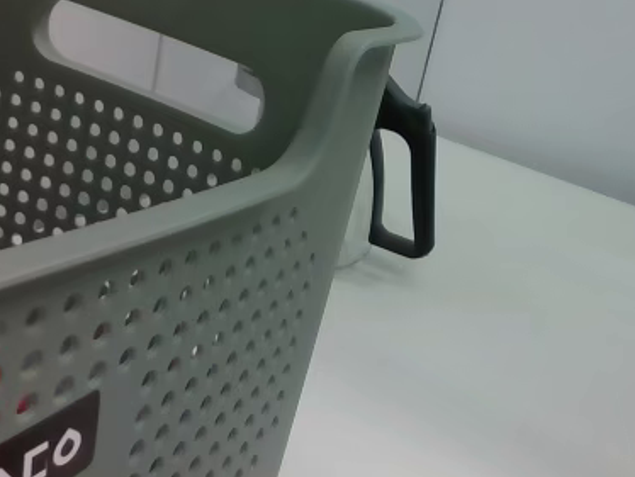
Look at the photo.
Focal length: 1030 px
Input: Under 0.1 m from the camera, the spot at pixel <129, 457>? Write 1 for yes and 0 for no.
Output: 0
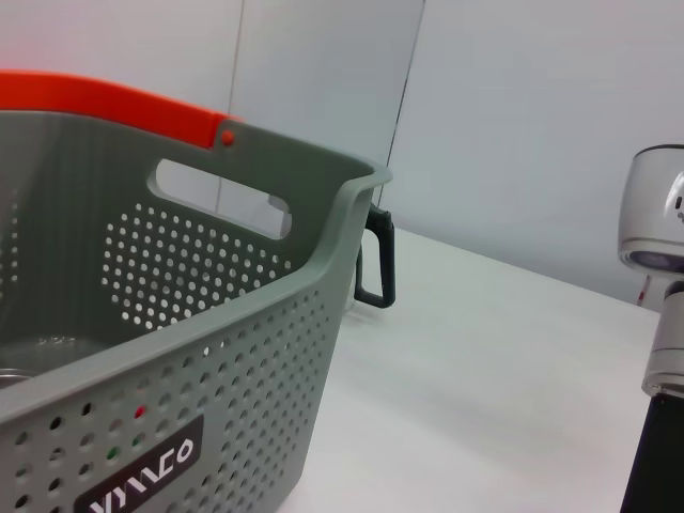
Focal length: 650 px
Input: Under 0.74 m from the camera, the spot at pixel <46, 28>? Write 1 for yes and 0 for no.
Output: 1
